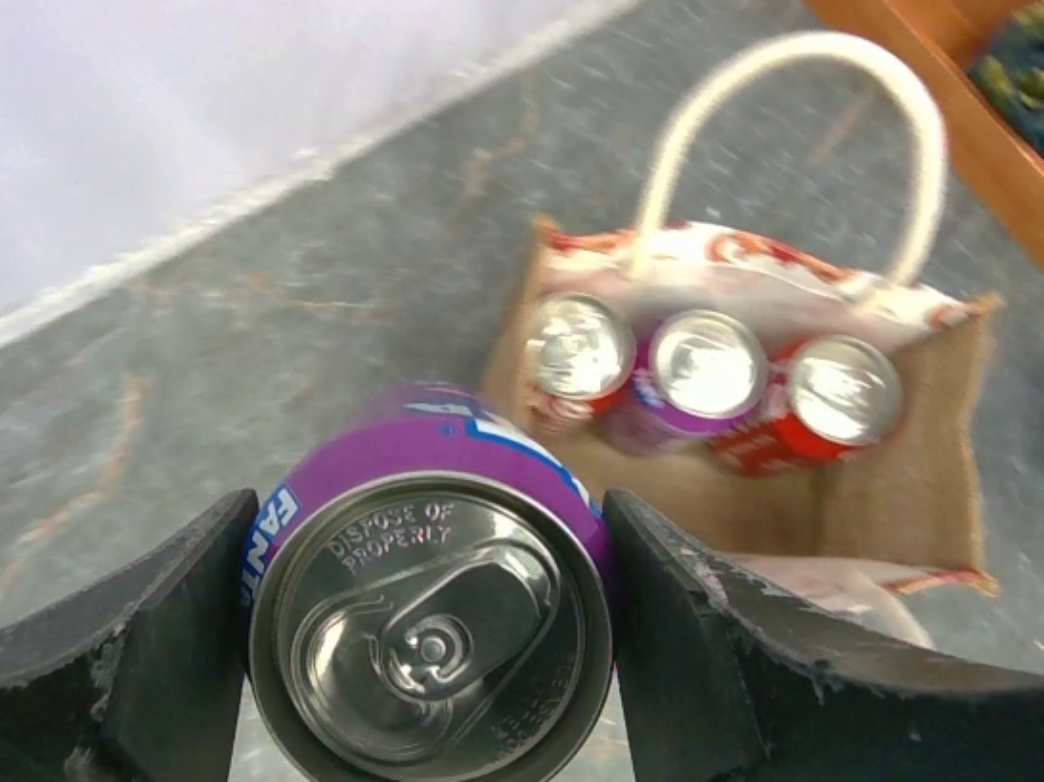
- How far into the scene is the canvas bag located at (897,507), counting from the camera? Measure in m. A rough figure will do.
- about 0.35 metres
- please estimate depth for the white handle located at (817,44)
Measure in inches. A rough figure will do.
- about 10 inches
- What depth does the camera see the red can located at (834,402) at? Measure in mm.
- about 359 millimetres
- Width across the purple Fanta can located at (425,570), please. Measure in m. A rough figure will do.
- about 0.06 metres
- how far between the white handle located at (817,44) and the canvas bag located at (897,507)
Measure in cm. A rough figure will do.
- about 22 centimetres
